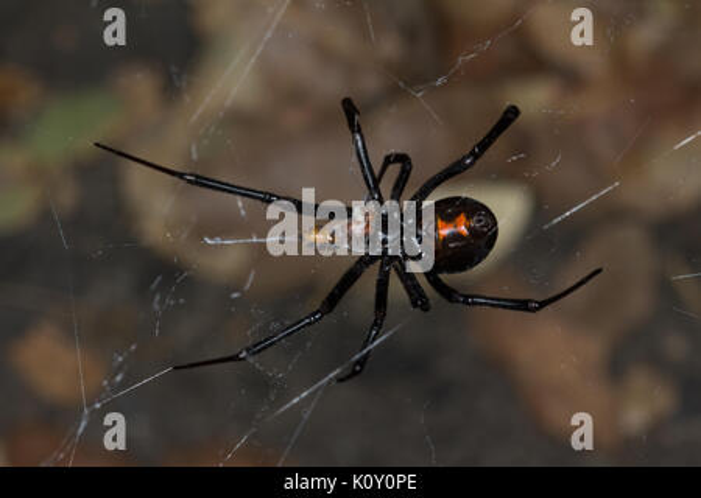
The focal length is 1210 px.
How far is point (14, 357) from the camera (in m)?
0.140
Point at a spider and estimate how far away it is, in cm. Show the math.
Position in the image: (450, 243)
Endpoints: (95, 145), (600, 271)
Size in the image = √((600 − 95)² + (271 − 145)²) = 520 px
Real size ≈ 4.8 cm
Depth = focal length × real size ÷ size in the image = 1210 × 4.8 ÷ 520 = 11.2 cm
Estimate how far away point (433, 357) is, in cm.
14.0
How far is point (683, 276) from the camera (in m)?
0.134
